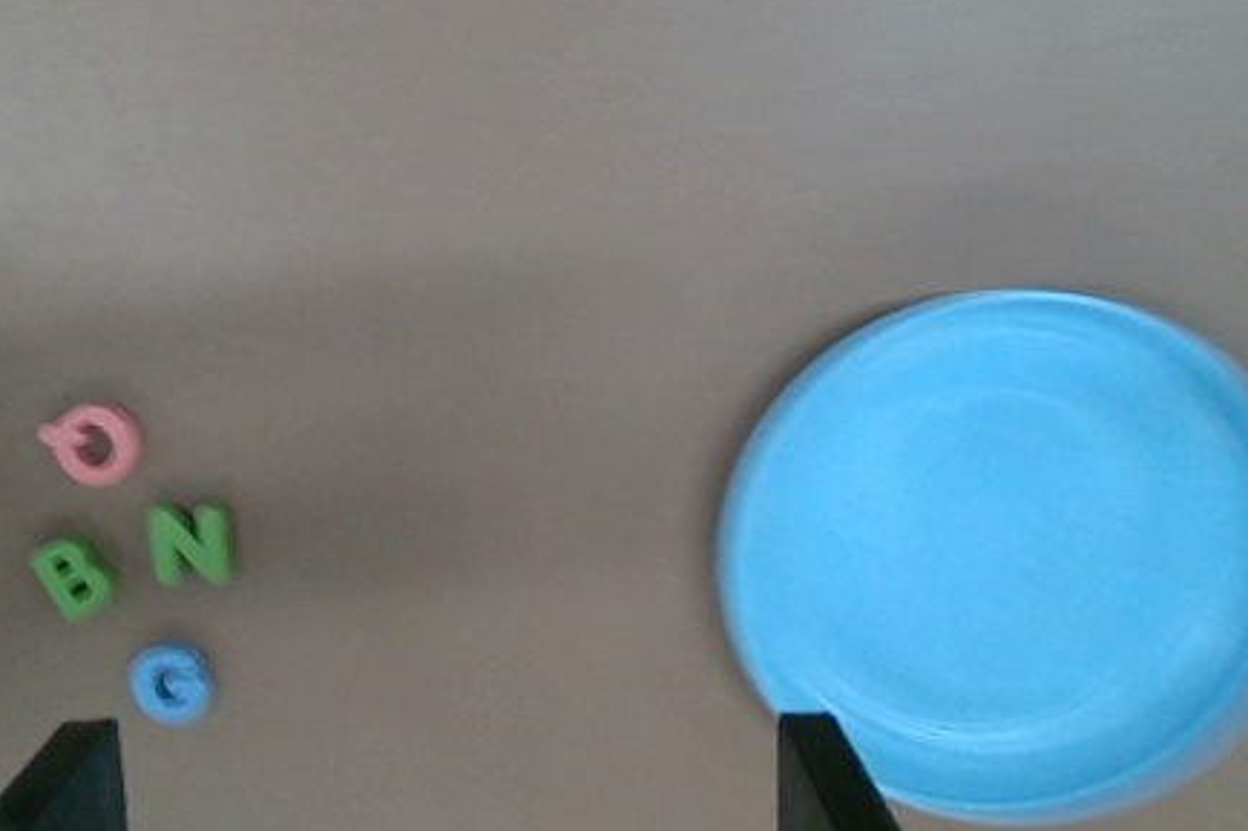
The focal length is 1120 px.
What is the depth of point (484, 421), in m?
0.429
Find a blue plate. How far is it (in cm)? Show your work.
Location: (1025, 536)
Endpoints: (1019, 291), (1019, 820)
Size in pixels = 820 − 291 = 529 px
Real size ≈ 19.6 cm
Depth = focal length × real size ÷ size in pixels = 1120 × 19.6 ÷ 529 = 41.5 cm
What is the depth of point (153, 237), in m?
0.431
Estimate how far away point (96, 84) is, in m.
0.422
